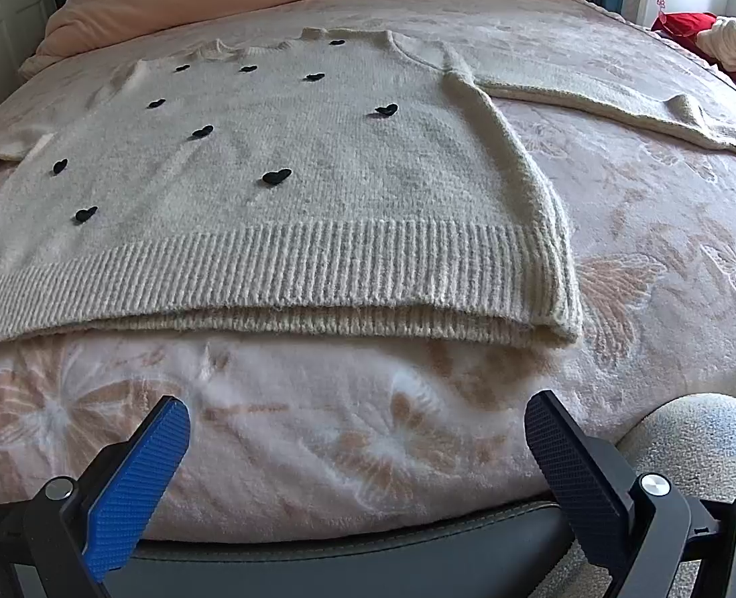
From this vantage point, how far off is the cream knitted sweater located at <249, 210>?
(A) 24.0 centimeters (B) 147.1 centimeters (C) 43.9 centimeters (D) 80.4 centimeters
A
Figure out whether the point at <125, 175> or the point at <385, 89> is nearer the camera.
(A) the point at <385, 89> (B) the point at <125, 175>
B
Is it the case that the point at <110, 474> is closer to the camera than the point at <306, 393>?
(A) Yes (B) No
A
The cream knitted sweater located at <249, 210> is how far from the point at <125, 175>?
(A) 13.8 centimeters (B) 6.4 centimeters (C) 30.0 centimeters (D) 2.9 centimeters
A
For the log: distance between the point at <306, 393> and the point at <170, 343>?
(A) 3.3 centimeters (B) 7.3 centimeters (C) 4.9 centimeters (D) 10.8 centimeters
B
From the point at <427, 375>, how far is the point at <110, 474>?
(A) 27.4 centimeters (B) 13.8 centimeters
B
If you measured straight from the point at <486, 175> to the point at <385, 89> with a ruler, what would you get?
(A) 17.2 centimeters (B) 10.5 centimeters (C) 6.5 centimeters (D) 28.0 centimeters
A
